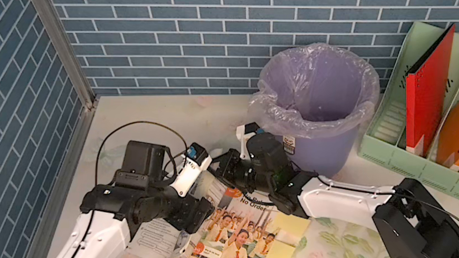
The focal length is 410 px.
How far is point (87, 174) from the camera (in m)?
1.08
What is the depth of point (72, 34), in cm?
109.5
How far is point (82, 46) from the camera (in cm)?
112.5
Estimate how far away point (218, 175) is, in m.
0.82
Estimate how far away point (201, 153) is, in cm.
72.8
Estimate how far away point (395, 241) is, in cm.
54.8
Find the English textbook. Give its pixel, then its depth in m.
(225, 256), 0.901 m
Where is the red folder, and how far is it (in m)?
(428, 88), 0.888 m
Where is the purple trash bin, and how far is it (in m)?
(314, 97), 1.041 m
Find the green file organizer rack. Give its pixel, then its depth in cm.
(449, 111), 114.7 cm
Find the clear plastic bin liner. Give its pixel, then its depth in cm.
(307, 90), 102.3 cm
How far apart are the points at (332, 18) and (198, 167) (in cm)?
56.3
